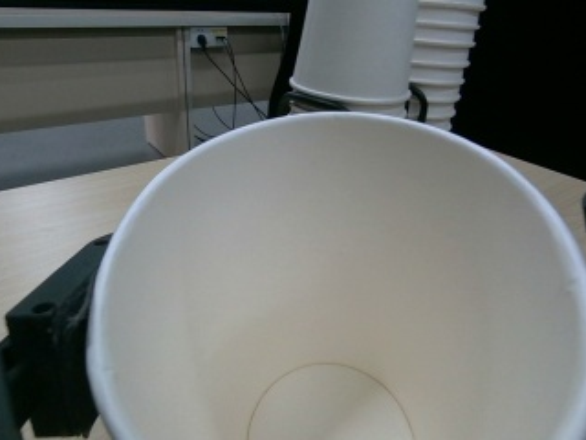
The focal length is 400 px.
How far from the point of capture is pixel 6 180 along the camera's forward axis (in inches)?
66.18

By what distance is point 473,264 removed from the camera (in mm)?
84

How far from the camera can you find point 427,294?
0.310 feet

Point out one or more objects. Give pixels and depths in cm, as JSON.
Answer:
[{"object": "cup", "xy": [345, 294], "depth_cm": 11.0}]

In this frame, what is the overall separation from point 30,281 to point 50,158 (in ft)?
6.353

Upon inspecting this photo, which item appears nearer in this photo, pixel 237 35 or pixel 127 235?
pixel 127 235

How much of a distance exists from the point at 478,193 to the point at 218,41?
1.775 metres

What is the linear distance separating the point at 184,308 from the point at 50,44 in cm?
156.9

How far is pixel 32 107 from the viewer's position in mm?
1352

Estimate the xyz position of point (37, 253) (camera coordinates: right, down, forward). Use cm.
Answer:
(-20.4, 2.7, 30.6)

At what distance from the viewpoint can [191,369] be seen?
0.286 feet

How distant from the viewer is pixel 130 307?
69 mm

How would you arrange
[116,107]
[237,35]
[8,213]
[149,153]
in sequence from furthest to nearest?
[149,153], [237,35], [116,107], [8,213]

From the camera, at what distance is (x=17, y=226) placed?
0.335m

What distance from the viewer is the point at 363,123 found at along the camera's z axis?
3.37 inches

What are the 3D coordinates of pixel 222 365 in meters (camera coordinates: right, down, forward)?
(-0.018, 0.037, 0.101)

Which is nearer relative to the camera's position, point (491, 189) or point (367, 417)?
point (491, 189)

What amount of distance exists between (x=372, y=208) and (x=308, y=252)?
0.020 meters
